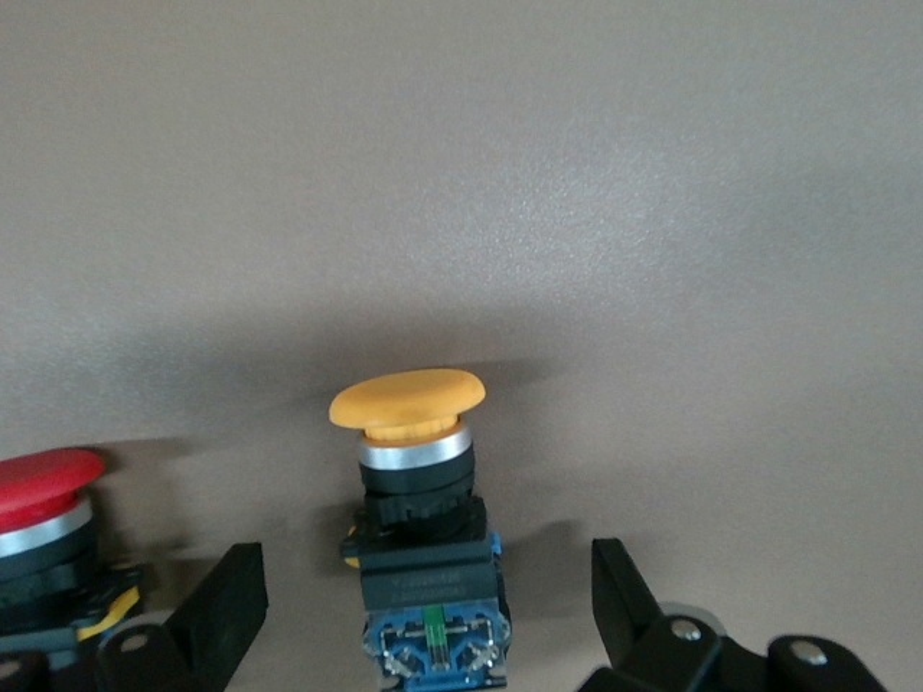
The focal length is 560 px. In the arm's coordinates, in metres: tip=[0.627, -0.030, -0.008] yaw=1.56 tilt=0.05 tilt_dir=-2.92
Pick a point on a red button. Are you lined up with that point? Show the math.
Red button: pixel (39, 483)
Where the gripper would land: (427, 551)
Offset right in the image ≈ -0.093 m
Offset up in the image ≈ 0.029 m
Image right, in the arm's axes = (cos(yaw), sin(yaw)) = (cos(1.56), sin(1.56)) = (0.011, 1.000)
Image up, in the arm's axes = (-sin(yaw), cos(yaw)) = (-1.000, 0.011)
Move = offset right × image right + offset up × image up = -0.093 × (0.011, 1.000) + 0.029 × (-1.000, 0.011) = (-0.030, -0.093) m
Goal = tip + move = (0.627, -0.030) + (-0.030, -0.093) = (0.597, -0.123) m
Length of the move = √((-0.030)² + (-0.093)²) = 0.098 m
Lined up (within 0.02 m)? 0.098 ≥ 0.02, so no
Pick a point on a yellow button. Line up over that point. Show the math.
Yellow button: pixel (414, 404)
Where the gripper would land: (427, 551)
Offset right in the image ≈ -0.001 m
Offset up in the image ≈ 0.048 m
Image right, in the arm's axes = (cos(yaw), sin(yaw)) = (cos(1.56), sin(1.56)) = (0.011, 1.000)
Image up, in the arm's axes = (-sin(yaw), cos(yaw)) = (-1.000, 0.011)
Move = offset right × image right + offset up × image up = -0.001 × (0.011, 1.000) + 0.048 × (-1.000, 0.011) = (-0.048, 0.000) m
Goal = tip + move = (0.627, -0.030) + (-0.048, 0.000) = (0.579, -0.030) m
Length of the move = √((-0.048)² + 0.000²) = 0.048 m
Lined up before the move (within 0.02 m)? 0.048 ≥ 0.02, so no
